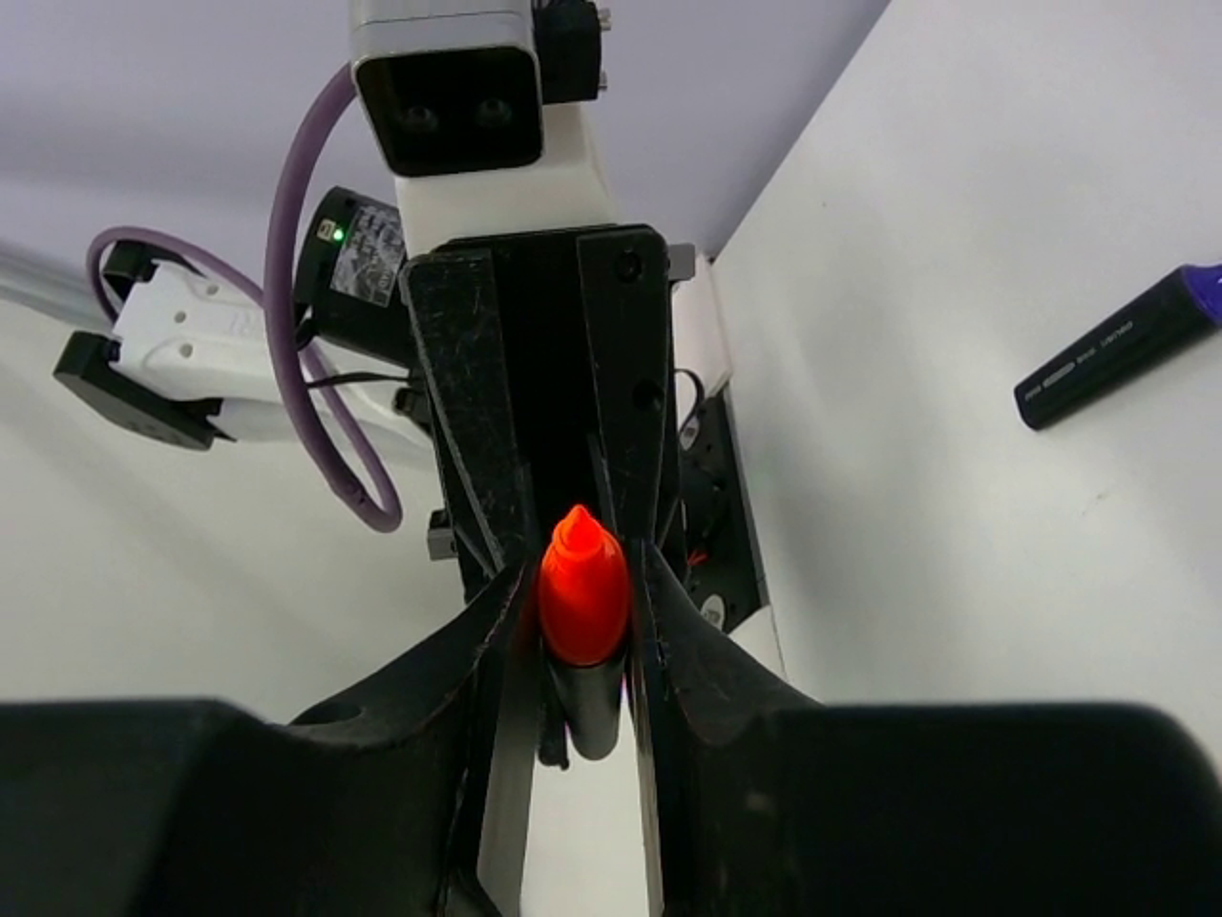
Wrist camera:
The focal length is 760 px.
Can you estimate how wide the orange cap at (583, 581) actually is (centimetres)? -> 1.5 centimeters
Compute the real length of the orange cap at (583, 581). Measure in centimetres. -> 2.8 centimeters
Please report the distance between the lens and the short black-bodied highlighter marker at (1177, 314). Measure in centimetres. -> 25.0 centimeters
